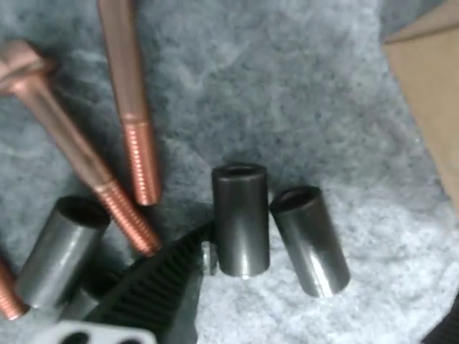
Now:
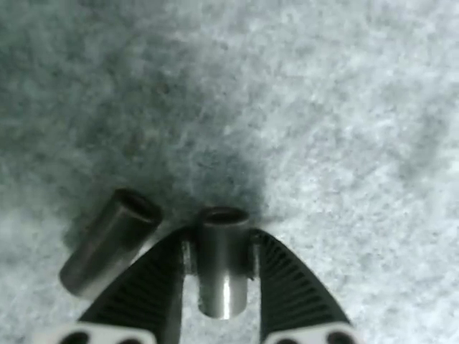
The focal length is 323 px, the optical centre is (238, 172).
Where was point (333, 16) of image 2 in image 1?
out of view
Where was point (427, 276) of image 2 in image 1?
out of view
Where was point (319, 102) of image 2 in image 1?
out of view
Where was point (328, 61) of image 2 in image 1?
out of view
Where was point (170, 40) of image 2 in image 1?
out of view
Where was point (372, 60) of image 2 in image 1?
out of view
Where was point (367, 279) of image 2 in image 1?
out of view
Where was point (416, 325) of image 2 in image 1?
out of view
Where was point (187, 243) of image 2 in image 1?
on the gripper
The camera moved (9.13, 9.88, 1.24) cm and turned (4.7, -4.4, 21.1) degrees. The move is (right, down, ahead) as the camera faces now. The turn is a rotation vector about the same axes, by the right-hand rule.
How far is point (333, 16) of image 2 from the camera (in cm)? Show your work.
In image 1: out of view, so can't triangulate
Depth by eye ≈ 10.2 cm
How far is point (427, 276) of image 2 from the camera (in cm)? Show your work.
In image 1: out of view, so can't triangulate
Depth by eye ≈ 12.7 cm
